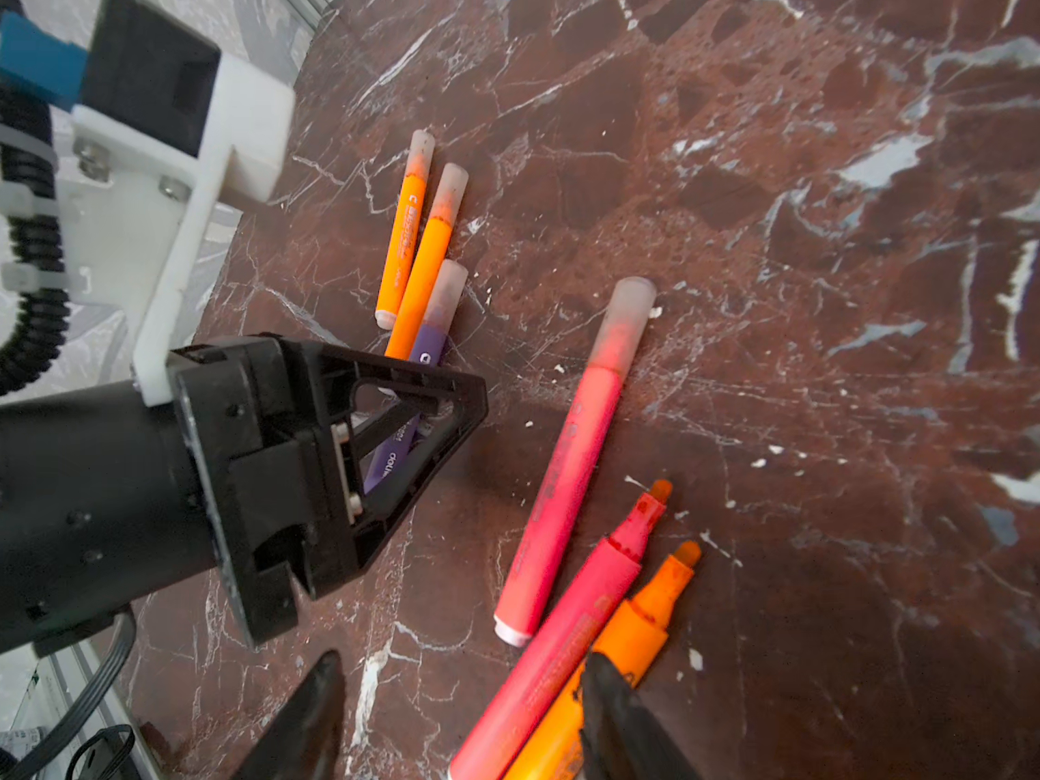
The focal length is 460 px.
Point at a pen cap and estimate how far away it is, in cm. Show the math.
Position in the image: (634, 290)
Endpoints: (607, 367), (640, 277)
Apparent size = √((640 - 607)² + (367 - 277)²) = 96 px
Real size ≈ 3.8 cm
Distance = focal length · real size / apparent size = 460 · 3.8 / 96 = 18.2 cm
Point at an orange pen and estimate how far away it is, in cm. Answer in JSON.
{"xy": [420, 145], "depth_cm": 30.7}
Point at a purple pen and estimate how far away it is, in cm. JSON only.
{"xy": [429, 341], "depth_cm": 24.0}
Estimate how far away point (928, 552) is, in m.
0.115
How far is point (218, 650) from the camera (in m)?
0.290
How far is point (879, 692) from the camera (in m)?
0.113
